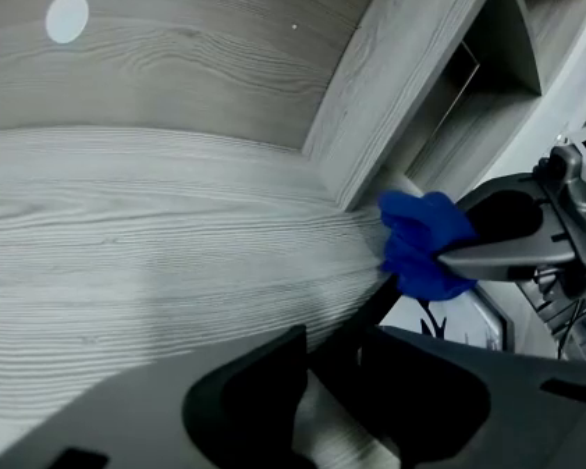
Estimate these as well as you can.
- estimated depth of the point at (x=499, y=106): 209mm
- straight-line distance the point at (x=382, y=226) to the point at (x=224, y=91): 229mm
- distance to the point at (x=382, y=226) minus distance to the point at (x=191, y=263): 93mm
- the point at (x=497, y=99) distance from viewpoint: 208mm
- the point at (x=224, y=91) or the point at (x=180, y=341) farther away: the point at (x=224, y=91)
- measured depth of the point at (x=329, y=223): 187mm
- 3D distance between the point at (x=191, y=263) and the point at (x=329, y=223): 117mm
- Euclidean distance the point at (x=497, y=99) to the point at (x=180, y=341): 488mm
